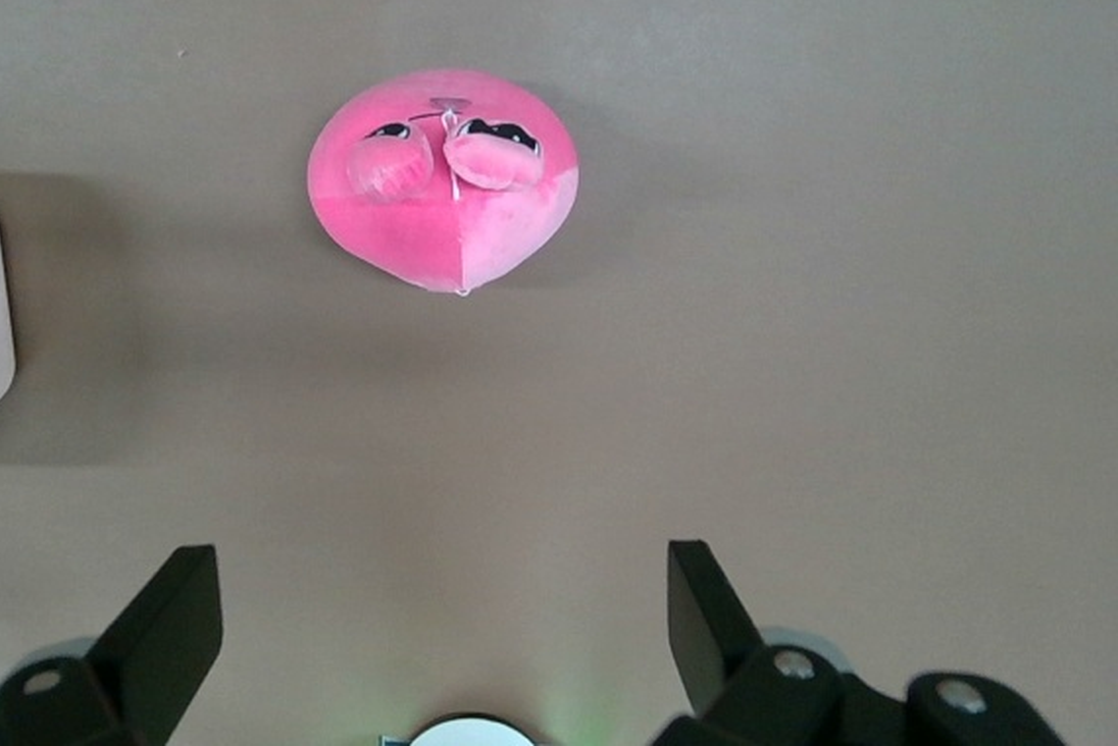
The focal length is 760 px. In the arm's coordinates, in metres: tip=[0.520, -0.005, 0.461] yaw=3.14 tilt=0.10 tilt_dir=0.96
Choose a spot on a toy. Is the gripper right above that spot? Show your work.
Toy: pixel (444, 167)
Spot straight below the gripper: (501, 267)
Gap right in the picture ~ -0.031 m
Gap up in the picture ~ 0.068 m
Picture right, in the arm's axes = (cos(yaw), sin(yaw)) = (cos(3.14), sin(3.14)) = (-1.000, 0.002)
Picture up, in the arm's axes = (-sin(yaw), cos(yaw)) = (-0.002, -1.000)
Move = gap right * picture right + gap up * picture up = -0.031 * (-1.000, 0.002) + 0.068 * (-0.002, -1.000) = (0.031, -0.068) m
Target = tip + move = (0.520, -0.005) + (0.031, -0.068) = (0.551, -0.073) m
Distance to move = sqrt(0.031**2 + (-0.068)**2) = 0.075 m
Lined up (within 0.02 m)? 0.075 >= 0.02, so no
